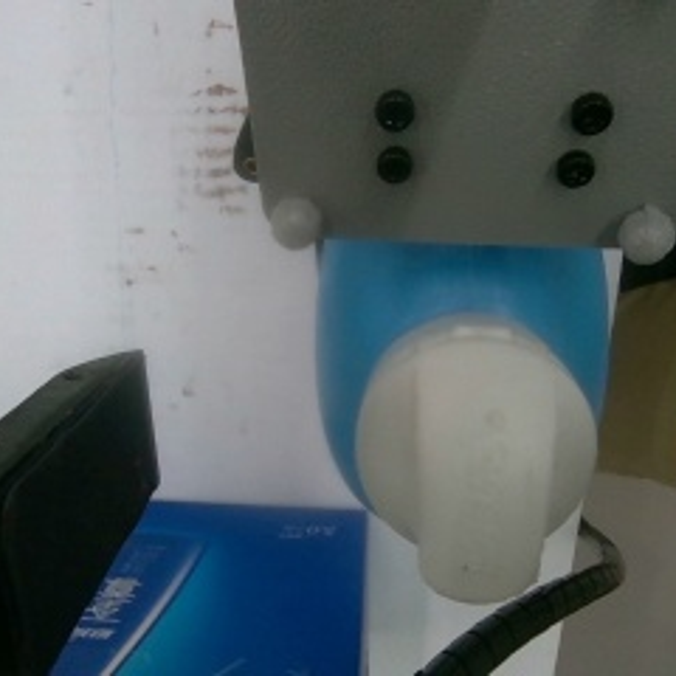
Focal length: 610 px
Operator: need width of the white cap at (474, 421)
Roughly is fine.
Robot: approximately 3 cm
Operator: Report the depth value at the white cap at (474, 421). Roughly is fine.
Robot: approximately 8 cm
